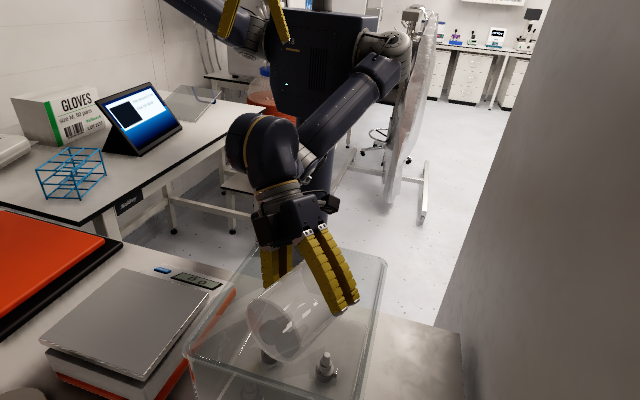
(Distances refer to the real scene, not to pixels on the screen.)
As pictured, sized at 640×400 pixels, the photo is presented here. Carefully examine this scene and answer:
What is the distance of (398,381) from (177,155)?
3.178ft

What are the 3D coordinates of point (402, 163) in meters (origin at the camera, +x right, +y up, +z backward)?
(0.637, 0.282, -2.652)

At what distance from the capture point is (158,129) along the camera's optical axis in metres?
1.236

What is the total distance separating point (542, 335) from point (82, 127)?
1.432m

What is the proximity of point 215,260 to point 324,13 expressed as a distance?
1.559 metres

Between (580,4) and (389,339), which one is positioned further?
(389,339)

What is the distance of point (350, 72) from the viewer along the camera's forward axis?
94.6 centimetres

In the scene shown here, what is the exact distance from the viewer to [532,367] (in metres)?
0.376

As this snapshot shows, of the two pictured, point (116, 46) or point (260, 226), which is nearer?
point (260, 226)

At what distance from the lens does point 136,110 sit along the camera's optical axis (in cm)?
117.4

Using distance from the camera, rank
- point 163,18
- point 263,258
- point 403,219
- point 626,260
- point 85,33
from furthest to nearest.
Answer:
point 403,219
point 163,18
point 85,33
point 263,258
point 626,260

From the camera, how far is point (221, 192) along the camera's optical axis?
107.28 inches

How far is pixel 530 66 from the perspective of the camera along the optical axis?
1.991 ft

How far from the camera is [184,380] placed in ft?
1.651

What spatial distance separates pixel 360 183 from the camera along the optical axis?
3066mm

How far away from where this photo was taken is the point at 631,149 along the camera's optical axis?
290mm

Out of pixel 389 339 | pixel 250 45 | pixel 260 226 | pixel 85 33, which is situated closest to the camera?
pixel 260 226

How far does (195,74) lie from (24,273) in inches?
79.51

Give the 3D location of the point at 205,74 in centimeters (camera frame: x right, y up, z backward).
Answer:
(-81.8, 89.6, -245.3)

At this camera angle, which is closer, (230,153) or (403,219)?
(230,153)

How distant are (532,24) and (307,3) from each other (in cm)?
405.5

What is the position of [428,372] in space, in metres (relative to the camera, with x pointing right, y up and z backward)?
(0.172, -0.273, -0.543)

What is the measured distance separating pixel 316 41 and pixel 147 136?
655 millimetres
